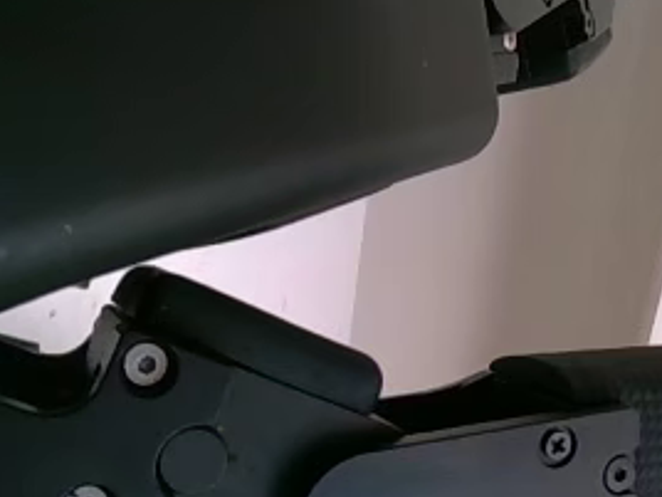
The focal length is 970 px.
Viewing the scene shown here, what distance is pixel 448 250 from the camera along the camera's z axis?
61.4 centimetres

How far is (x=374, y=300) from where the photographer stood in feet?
2.098

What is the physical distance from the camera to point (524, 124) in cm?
57.7

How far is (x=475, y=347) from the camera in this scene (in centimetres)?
62.5

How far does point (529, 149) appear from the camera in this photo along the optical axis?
579 millimetres

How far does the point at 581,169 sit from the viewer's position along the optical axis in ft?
1.856

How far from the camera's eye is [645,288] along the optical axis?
557 mm
